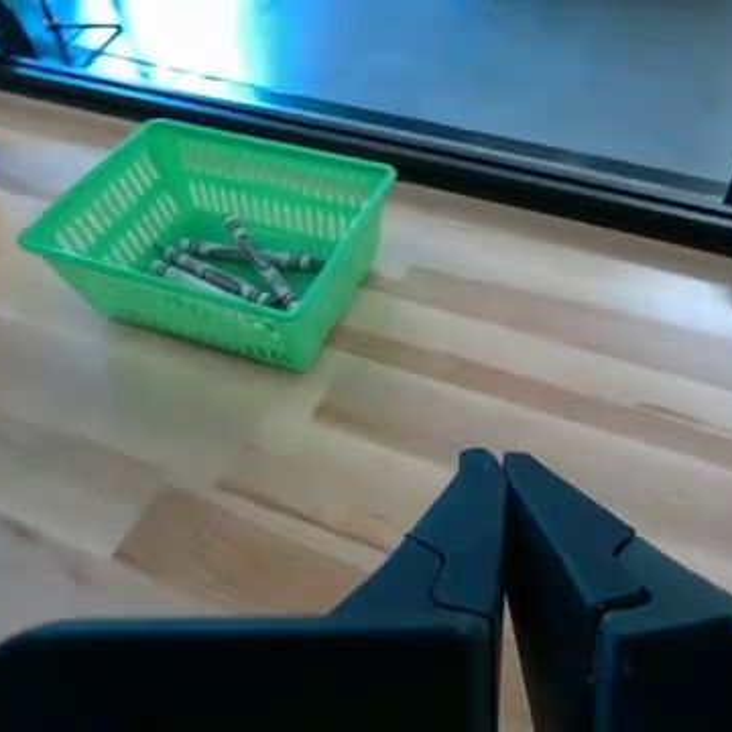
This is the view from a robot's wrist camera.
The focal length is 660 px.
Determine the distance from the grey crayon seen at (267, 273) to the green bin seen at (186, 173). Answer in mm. 88 millimeters
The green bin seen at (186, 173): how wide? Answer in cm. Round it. 15 centimeters
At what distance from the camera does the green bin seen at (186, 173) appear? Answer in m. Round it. 0.38 meters
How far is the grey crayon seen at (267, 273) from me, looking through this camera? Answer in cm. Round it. 35 centimeters
